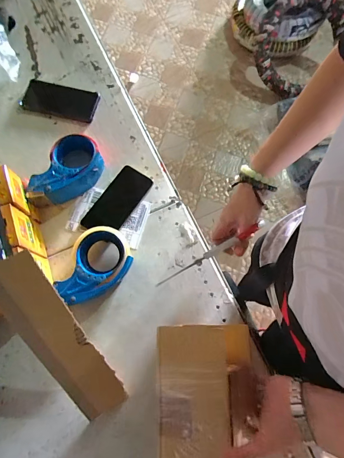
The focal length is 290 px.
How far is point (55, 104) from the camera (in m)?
0.63
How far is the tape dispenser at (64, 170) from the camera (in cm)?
57.2
